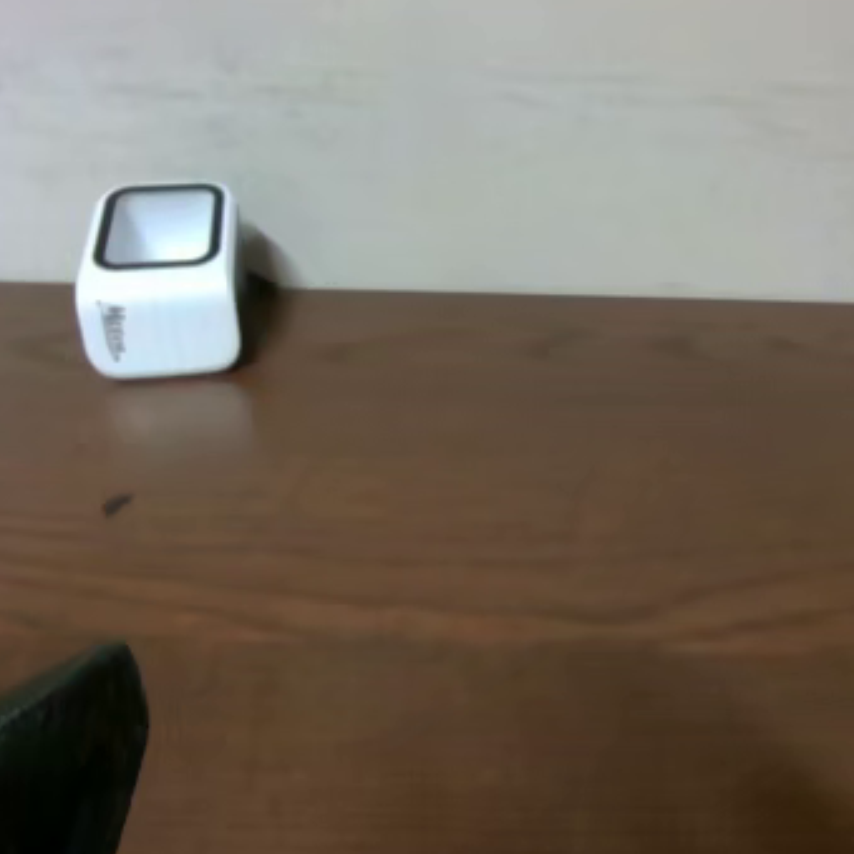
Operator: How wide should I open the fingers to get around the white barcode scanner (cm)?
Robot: I'd estimate 9.0 centimeters.
